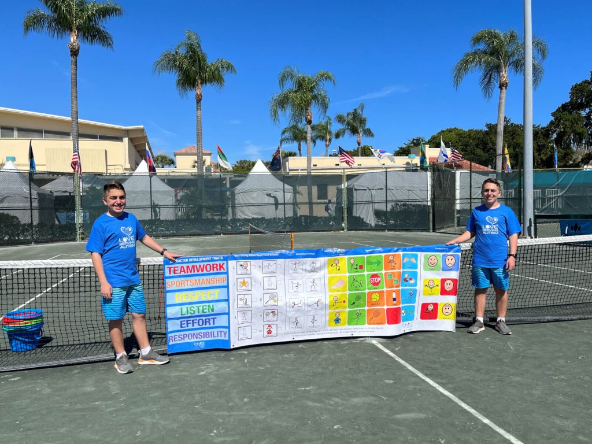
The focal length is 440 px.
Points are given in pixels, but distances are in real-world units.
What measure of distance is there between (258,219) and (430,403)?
820 inches

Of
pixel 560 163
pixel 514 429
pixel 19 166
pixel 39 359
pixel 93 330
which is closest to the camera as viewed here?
pixel 514 429

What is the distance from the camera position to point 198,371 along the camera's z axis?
4.45m

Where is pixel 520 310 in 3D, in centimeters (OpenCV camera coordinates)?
(330, 131, 653)

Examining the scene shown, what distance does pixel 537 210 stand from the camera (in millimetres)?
24203

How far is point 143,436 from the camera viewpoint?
318 centimetres

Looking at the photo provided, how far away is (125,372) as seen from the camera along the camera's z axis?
4.41 meters

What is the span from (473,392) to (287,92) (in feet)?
98.9

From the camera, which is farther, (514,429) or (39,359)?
(39,359)

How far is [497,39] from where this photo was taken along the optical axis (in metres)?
28.0

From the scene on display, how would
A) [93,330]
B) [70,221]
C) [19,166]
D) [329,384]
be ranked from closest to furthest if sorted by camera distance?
[329,384], [93,330], [70,221], [19,166]

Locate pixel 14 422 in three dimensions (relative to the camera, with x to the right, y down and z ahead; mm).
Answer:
(-2166, 1544, 3410)

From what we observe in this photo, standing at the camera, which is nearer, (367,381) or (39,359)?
(367,381)

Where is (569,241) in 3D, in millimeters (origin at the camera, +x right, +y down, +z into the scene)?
(4104, 299, 6652)

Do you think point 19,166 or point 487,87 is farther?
point 19,166

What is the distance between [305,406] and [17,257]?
14971 millimetres

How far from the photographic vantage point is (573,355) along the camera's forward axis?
15.4ft

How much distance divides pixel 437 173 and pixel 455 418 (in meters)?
19.6

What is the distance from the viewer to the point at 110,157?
41594 mm

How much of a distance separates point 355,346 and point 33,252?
50.6 ft

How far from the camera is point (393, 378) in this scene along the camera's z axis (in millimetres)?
4141

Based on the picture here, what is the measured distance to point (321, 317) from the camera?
532cm

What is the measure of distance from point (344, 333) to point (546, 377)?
215 centimetres
